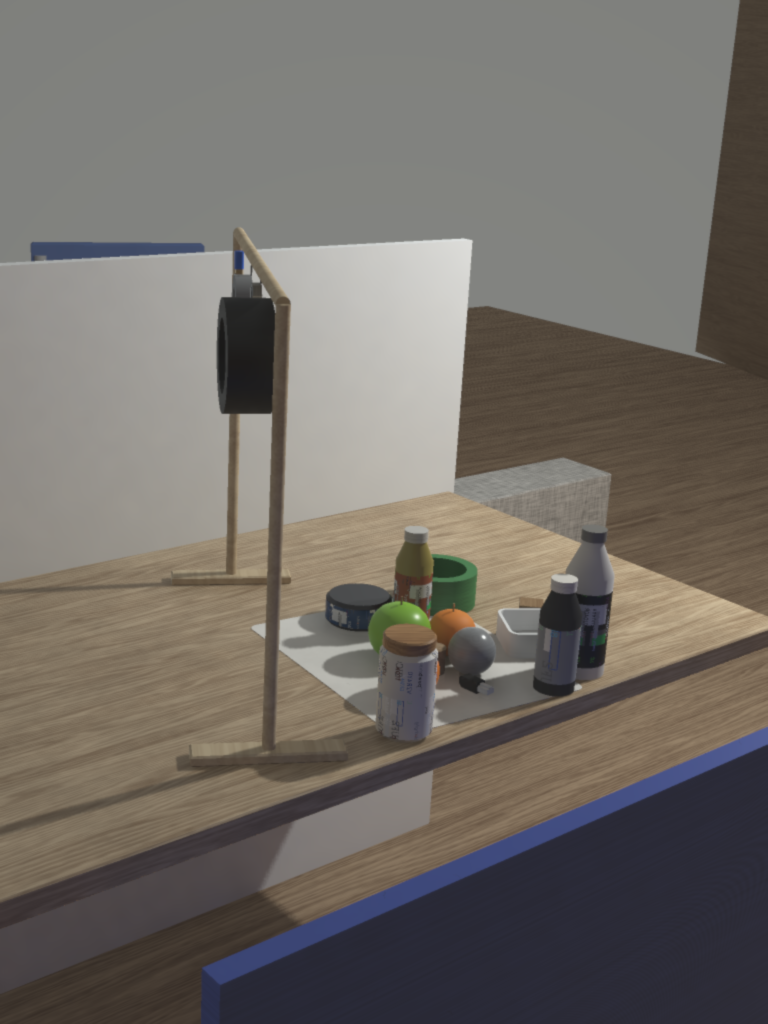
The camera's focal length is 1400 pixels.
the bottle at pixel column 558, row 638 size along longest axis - 0.5 feet
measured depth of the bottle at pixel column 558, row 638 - 5.2 feet
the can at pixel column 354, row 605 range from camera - 5.7 feet
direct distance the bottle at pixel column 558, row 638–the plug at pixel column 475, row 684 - 0.4 feet
